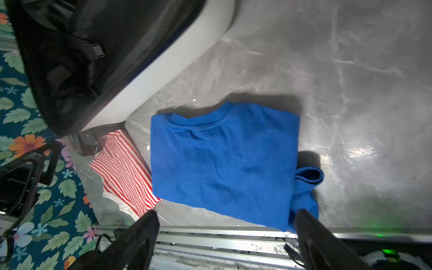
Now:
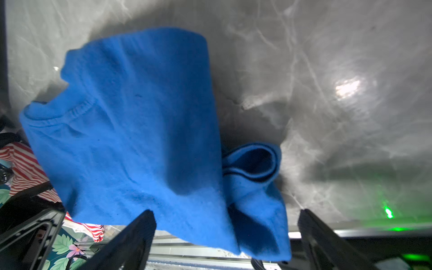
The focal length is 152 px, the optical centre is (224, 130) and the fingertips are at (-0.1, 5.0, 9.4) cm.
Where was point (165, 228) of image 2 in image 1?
[229, 211]
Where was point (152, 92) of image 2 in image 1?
[272, 132]
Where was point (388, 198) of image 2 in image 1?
[375, 214]
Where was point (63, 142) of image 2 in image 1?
[180, 140]
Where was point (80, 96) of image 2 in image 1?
[214, 120]
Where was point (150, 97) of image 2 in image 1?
[270, 134]
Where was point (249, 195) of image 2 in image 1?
[300, 194]
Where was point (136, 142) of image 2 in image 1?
[246, 151]
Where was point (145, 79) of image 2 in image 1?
[271, 127]
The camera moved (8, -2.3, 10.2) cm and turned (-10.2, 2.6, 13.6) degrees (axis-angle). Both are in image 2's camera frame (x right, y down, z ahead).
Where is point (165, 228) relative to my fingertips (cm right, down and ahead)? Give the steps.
Same point in image 1: (229, 211)
Lens distortion: small
Corrected for the turn = (229, 211) rotated by (10.2, -2.6, -13.6) degrees = (236, 177)
Shift in x = 236 - 165 = 71 px
Pixels from centre = 236 - 224 = 12 px
Depth = (focal length × move right - pixels from centre × move ahead) / shift = (152 × 8 - 12 × 10.2) / 71 = (1216 - 122.4) / 71 = 1093.6 / 71 = 15.4 cm
Right of the camera ≈ -6.1 cm
Down from the camera ≈ 9.3 cm
Offset = (right, down, depth) - fingertips = (-6.1, 9.3, 15.4) - (-0.1, 5.0, 9.4) = (-6.0, 4.3, 6.0) cm
Between the fingers? no
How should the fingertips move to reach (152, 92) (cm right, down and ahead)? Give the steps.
Same point in image 1: (272, 132)
Lens distortion: small
Corrected for the turn = (272, 132) rotated by (10.2, -2.6, -13.6) degrees = (261, 94)
Shift in x = 261 - 152 = 109 px
Pixels from centre = 261 - 224 = 37 px
Depth = (focal length × move right - pixels from centre × move ahead) / shift = (152 × 8 - 37 × 10.2) / 109 = (1216 - 377.4) / 109 = 838.6 / 109 = 7.7 cm
Right of the camera = (x - centre x) × depth / focal length = (152 - 224) × 7.7 / 152 = -3.6 cm
Down from the camera = (y - centre y) × depth / focal length = (92 - 130) × 7.7 / 152 = -1.9 cm
Offset = (right, down, depth) - fingertips = (-3.6, -1.9, 7.7) - (-0.1, 5.0, 9.4) = (-3.5, -6.9, -1.7) cm
Between the fingers? no
